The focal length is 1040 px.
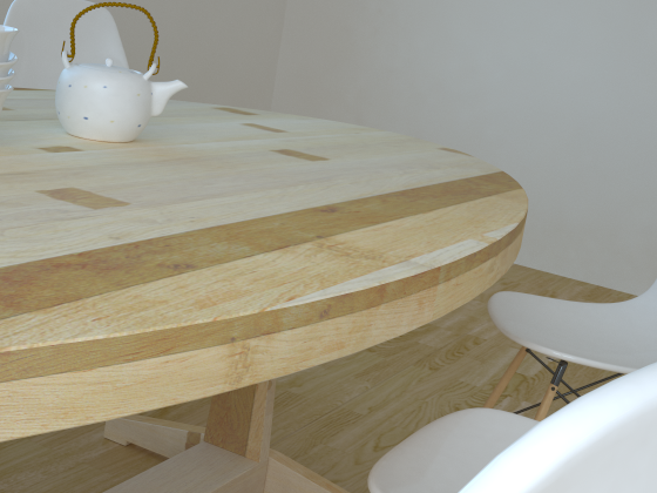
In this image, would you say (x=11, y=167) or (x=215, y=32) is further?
(x=215, y=32)

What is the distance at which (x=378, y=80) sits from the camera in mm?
4842

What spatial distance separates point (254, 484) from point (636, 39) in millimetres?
2937

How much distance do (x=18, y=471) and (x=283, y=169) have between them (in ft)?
3.00

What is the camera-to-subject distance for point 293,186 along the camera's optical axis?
1.47 meters

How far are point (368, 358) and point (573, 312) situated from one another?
1065 mm

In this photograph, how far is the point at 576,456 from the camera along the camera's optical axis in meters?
0.26

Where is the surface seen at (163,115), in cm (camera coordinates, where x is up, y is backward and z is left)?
(25, -201, 32)

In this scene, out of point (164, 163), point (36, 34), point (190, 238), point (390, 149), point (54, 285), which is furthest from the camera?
point (36, 34)

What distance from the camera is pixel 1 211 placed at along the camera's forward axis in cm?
106

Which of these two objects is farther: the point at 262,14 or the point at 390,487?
the point at 262,14

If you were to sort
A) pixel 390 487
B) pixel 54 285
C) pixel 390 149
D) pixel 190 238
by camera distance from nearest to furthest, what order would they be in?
pixel 54 285
pixel 190 238
pixel 390 487
pixel 390 149

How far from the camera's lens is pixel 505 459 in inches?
10.2

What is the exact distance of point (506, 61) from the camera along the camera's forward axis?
4536 millimetres

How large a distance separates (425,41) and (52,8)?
2393mm

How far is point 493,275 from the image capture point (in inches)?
53.3

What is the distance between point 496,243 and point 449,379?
5.62 feet

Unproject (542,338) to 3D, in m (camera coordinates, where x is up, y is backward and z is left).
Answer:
(-0.17, -1.88, -0.39)

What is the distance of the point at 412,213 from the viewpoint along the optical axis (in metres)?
1.41

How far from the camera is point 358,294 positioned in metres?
0.99

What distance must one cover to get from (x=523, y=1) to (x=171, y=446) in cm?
295

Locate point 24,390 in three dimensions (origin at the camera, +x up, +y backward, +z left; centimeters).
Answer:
(-10, -72, 21)

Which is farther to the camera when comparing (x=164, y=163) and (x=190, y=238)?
(x=164, y=163)
